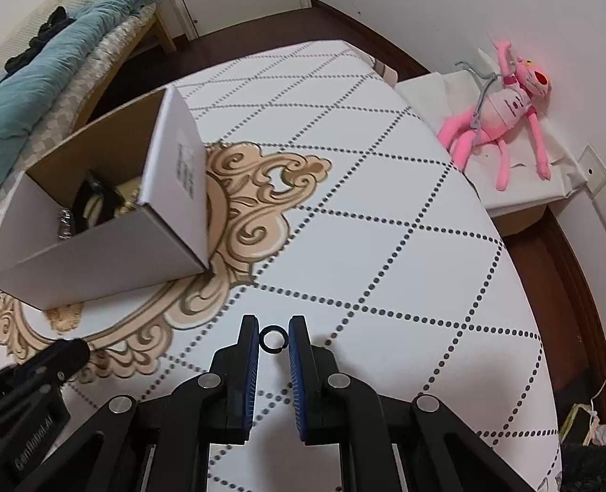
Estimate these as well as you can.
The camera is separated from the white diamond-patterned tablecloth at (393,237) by 17 cm.
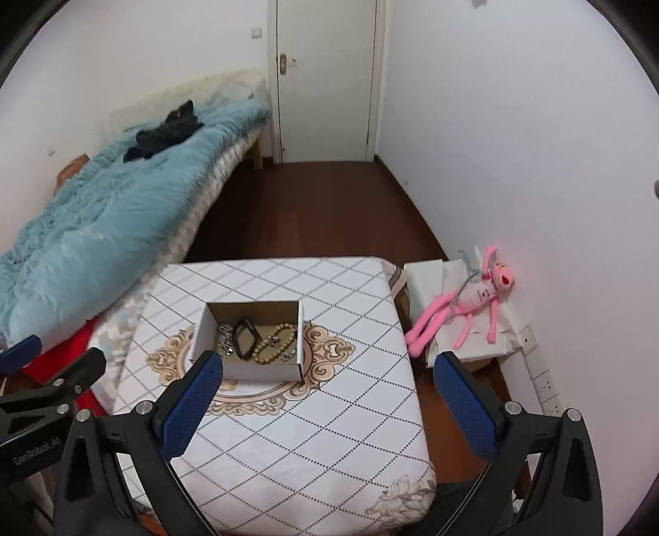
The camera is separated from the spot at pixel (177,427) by 6 cm.
